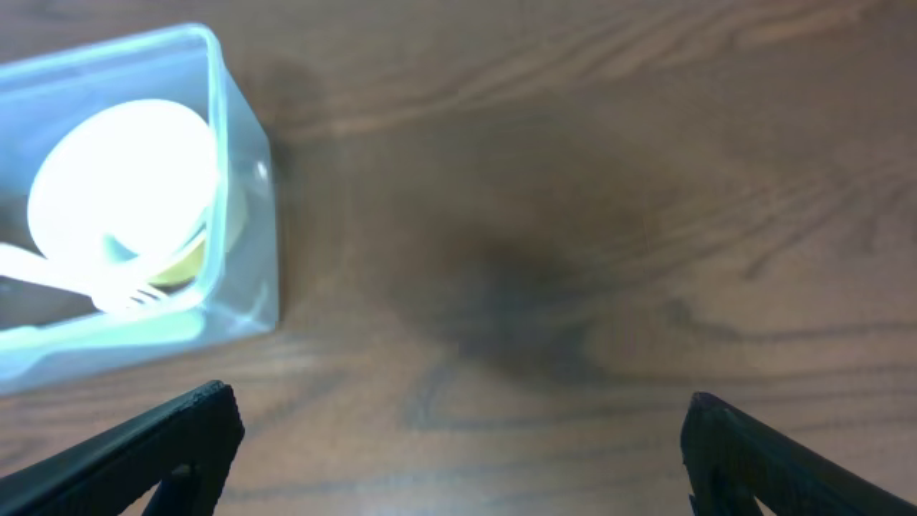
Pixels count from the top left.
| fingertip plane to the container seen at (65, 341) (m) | 0.122 |
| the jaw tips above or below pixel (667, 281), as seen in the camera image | below |
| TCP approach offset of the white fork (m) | 0.233 |
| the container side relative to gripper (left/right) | left |
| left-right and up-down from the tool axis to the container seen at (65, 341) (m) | 0.199 to the left, 0.066 down |
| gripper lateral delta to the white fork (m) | 0.319 to the left |
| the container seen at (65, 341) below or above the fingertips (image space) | above |
